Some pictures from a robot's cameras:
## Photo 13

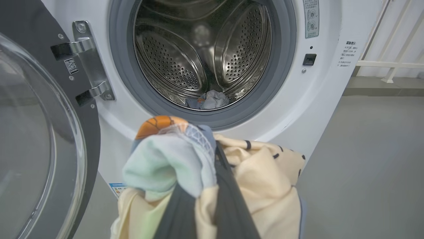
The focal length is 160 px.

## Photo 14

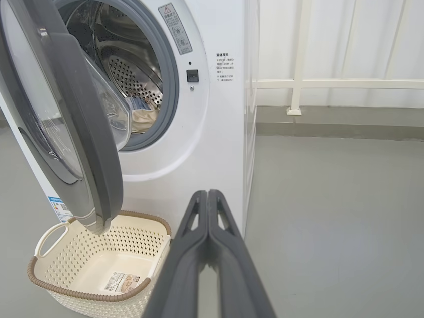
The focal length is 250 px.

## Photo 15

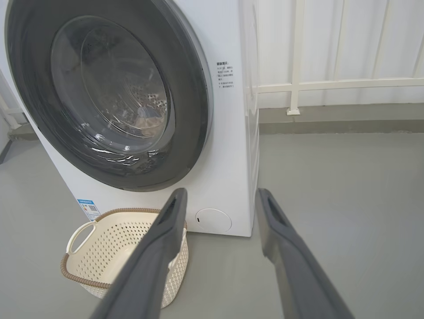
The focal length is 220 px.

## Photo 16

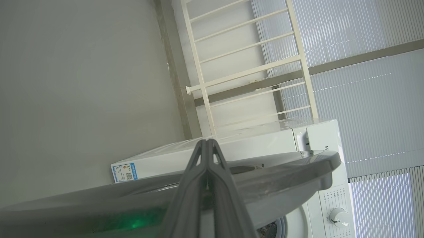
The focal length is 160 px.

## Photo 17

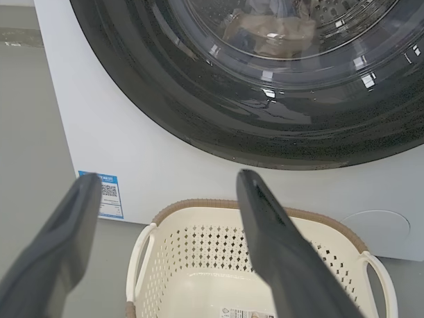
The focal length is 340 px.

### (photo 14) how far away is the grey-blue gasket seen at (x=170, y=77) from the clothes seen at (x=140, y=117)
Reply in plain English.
Approximately 201 mm.

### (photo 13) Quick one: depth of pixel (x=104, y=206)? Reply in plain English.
The depth is 502 mm.

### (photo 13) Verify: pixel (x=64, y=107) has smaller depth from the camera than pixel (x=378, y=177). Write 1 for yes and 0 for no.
1

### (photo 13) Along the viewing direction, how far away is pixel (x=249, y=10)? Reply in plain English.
I'd estimate 467 mm.

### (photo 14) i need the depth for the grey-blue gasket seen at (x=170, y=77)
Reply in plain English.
Somewhere near 437 mm.

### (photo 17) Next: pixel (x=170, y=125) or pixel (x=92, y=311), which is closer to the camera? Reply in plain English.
That's pixel (x=170, y=125).

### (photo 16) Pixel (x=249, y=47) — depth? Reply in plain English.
That's 1121 mm.

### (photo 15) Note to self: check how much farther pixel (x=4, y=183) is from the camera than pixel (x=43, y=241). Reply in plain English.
It's 411 mm farther away.

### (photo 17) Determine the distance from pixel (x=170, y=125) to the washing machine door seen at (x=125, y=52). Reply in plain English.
~99 mm

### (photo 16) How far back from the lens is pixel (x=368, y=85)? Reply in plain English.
Roughly 1014 mm from the viewpoint.

